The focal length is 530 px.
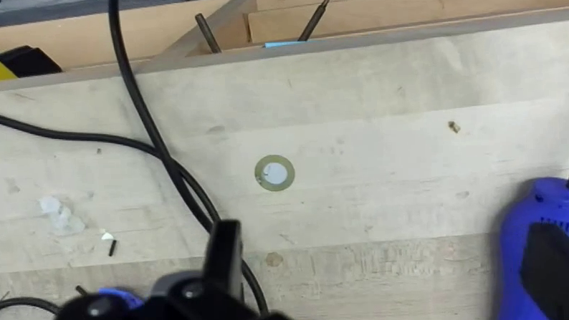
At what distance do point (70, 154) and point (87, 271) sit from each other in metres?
0.096

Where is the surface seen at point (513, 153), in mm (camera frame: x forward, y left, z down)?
(336, -146, -4)

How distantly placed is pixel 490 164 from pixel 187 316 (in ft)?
0.921

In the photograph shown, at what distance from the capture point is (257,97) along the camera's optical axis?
33.2 centimetres

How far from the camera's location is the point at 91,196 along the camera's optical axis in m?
0.367

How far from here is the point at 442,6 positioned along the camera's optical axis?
3.055 ft

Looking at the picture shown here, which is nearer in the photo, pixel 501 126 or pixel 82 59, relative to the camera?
pixel 501 126

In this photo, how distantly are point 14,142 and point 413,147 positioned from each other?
0.867 feet

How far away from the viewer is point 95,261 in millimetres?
389

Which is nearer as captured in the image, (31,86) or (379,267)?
(31,86)

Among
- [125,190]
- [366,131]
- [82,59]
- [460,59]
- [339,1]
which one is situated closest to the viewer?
[460,59]

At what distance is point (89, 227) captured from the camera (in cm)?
37.8

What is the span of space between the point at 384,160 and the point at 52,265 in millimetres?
257

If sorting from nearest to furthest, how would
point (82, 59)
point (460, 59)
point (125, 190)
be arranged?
point (460, 59), point (125, 190), point (82, 59)

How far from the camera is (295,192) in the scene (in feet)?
1.168

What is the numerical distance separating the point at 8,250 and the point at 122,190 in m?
0.108

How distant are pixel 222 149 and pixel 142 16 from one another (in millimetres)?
876

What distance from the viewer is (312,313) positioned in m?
0.394

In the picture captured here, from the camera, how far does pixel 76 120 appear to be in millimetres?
346

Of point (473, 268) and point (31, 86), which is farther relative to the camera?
point (473, 268)

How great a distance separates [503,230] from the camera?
0.336 m

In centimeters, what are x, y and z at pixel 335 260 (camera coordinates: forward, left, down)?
(37.5, -3.7, 7.2)

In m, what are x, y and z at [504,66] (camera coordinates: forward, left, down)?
(0.315, -0.130, -0.055)
